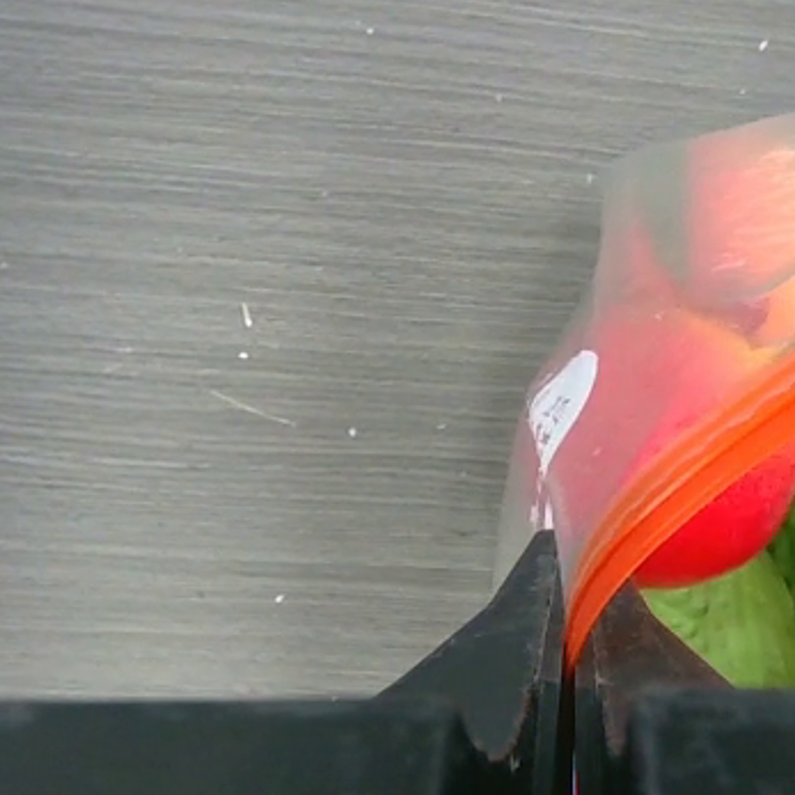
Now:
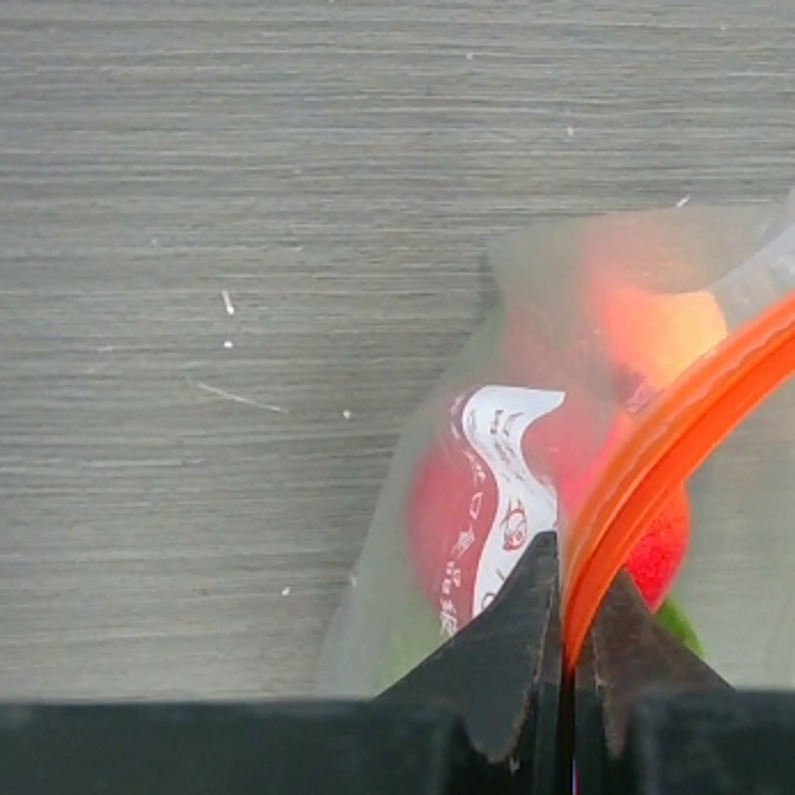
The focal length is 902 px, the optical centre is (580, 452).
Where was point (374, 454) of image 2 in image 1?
[376, 473]
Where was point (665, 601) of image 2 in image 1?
hidden
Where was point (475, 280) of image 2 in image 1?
[488, 314]
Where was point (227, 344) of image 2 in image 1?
[243, 355]
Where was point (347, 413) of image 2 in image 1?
[352, 431]
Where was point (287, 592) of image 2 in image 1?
[280, 599]
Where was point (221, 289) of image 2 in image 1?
[241, 302]
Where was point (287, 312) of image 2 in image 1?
[303, 329]
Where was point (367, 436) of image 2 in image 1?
[370, 455]
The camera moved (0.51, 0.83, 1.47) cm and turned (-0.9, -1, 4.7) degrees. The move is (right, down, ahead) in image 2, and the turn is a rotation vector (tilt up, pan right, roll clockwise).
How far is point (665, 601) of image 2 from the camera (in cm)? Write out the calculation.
Same point in image 1: hidden, so can't triangulate
Estimated depth ≈ 35.4 cm
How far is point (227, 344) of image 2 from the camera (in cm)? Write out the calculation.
Same point in image 1: (243, 355)
Lens distortion: small
With the camera's turn undone = (243, 355) rotated by (0.9, 1, -4.7) degrees = (253, 369)
Shift in x = 253 - 227 = 26 px
Pixels from centre = 253 - 580 = -327 px
Depth = (focal length × move right - pixels from centre × move ahead) / shift = (902 × 0.51 - (-327) × 1.47) / 26 = (460.02 - (-480.69)) / 26 = 940.71 / 26 = 36.2 cm
